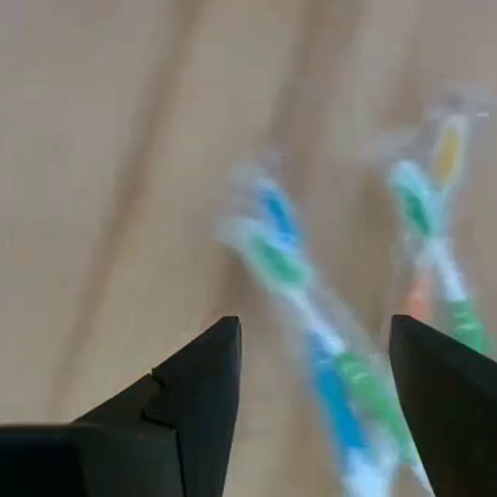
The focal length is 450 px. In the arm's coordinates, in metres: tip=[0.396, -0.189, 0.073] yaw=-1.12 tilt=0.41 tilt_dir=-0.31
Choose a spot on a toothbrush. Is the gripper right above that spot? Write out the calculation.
Toothbrush: pixel (416, 200)
Going straight down, the gripper lands at: (246, 291)
Gap right in the picture ~ 0.071 m
Gap up in the picture ~ 0.037 m
Picture right, in the arm's axes = (cos(yaw), sin(yaw)) = (cos(-1.12), sin(-1.12)) = (0.436, -0.900)
Picture up, in the arm's axes = (-sin(yaw), cos(yaw)) = (0.900, 0.436)
Move = gap right * picture right + gap up * picture up = 0.071 * (0.436, -0.900) + 0.037 * (0.900, 0.436) = (0.064, -0.048) m
Goal = tip + move = (0.396, -0.189) + (0.064, -0.048) = (0.460, -0.237) m
Distance to move = sqrt(0.064**2 + (-0.048)**2) = 0.080 m
Lined up (within 0.02 m)? 0.080 >= 0.02, so no
